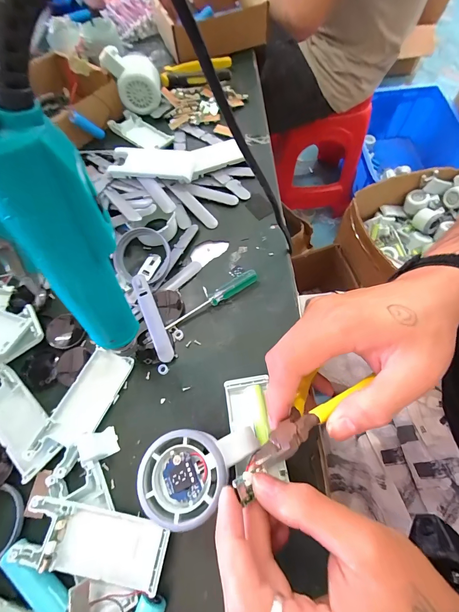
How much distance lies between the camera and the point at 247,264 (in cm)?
31.3

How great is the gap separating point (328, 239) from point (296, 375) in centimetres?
123.8

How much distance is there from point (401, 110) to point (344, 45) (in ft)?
2.492

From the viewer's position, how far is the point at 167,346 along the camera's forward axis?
282 millimetres

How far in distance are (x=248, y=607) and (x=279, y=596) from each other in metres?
0.017

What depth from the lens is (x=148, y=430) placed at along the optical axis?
0.257 m

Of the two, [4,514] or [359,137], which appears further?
[359,137]

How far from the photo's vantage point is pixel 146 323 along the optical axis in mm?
291

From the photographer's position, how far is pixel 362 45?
0.769 metres

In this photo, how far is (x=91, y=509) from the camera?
22.3 cm

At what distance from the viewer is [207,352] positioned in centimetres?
28.0

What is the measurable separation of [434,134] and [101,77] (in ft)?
5.109

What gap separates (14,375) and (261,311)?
241 mm

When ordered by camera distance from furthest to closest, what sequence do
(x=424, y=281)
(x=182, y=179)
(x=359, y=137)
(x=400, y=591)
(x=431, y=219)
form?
(x=359, y=137)
(x=431, y=219)
(x=182, y=179)
(x=424, y=281)
(x=400, y=591)

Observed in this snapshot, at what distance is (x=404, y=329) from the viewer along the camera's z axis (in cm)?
18.1

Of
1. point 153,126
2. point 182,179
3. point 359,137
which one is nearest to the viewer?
point 182,179

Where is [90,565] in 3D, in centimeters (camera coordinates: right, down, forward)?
(-9.9, 18.4, 20.8)

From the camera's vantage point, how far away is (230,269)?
12.40 inches

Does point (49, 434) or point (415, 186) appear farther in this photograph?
point (415, 186)

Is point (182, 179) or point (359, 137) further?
point (359, 137)

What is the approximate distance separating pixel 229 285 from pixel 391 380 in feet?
0.551

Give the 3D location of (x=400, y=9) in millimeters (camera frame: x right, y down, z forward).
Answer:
(382, -662, 656)

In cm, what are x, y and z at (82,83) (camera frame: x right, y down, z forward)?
(-20.4, -30.9, 40.7)
